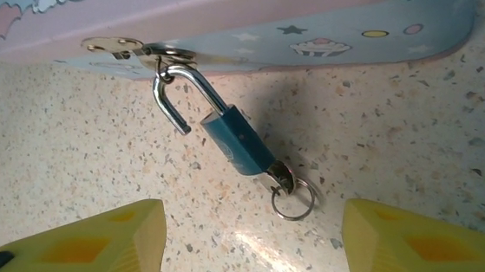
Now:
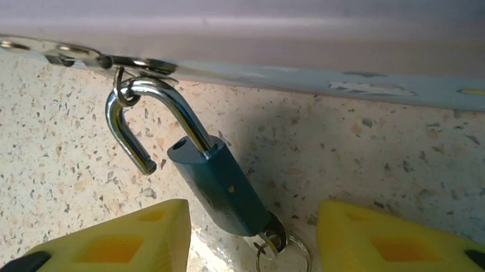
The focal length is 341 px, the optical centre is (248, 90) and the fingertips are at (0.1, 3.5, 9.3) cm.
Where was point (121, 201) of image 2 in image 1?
[176, 175]
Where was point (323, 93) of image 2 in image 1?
[308, 64]
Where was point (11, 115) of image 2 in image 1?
[94, 125]
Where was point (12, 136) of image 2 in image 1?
[96, 140]
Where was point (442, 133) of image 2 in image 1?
[401, 82]
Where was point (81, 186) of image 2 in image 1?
[147, 169]
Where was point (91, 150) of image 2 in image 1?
[152, 140]
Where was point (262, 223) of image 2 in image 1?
[270, 163]
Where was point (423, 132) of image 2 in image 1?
[387, 84]
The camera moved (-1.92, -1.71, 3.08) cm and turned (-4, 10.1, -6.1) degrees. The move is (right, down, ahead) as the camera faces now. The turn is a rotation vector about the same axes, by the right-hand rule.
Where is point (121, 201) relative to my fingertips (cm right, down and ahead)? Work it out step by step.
Same point in image 1: (176, 175)
Lens distortion: small
Corrected for the turn = (176, 175) rotated by (4, -10.1, 6.1) degrees = (104, 142)
Shift in y = 142 - 201 = -59 px
Pixels from centre = 142 - 90 = 52 px
Depth = (focal length * move down - pixels from centre * move ahead) / shift = (341 * (-1.71) - 52 * 3.08) / (-59) = (-583.11 - 160.16) / (-59) = -743.27 / (-59) = 12.6 cm
Right of the camera = (x - centre x) * depth / focal length = (121 - 248) * 12.6 / 341 = -4.7 cm
Down from the camera = (y - centre y) * depth / focal length = (201 - 90) * 12.6 / 341 = 4.1 cm
From the fingertips = (right, down, depth) - fingertips = (-4.7, 4.1, 12.6) - (0.1, 3.5, 9.3) = (-4.8, 0.6, 3.3) cm
Would closing now pinch that exact spot? no
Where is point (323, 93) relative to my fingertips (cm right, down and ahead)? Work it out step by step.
Same point in image 1: (308, 64)
Lens distortion: small
Corrected for the turn = (308, 64) rotated by (4, -10.1, 6.1) degrees = (251, 44)
Shift in x = 251 - 323 = -72 px
Pixels from centre = 251 - 248 = 3 px
Depth = (focal length * move right - pixels from centre * move ahead) / shift = (341 * (-1.92) - 3 * 3.08) / (-72) = (-654.72 - 9.24) / (-72) = -663.96 / (-72) = 9.2 cm
Right of the camera = (x - centre x) * depth / focal length = (323 - 248) * 9.2 / 341 = 2.0 cm
Down from the camera = (y - centre y) * depth / focal length = (93 - 90) * 9.2 / 341 = 0.1 cm
From the fingertips = (right, down, depth) - fingertips = (2.0, 0.1, 9.2) - (0.1, 3.5, 9.3) = (1.9, -3.4, -0.1) cm
Would closing now pinch that exact spot? no
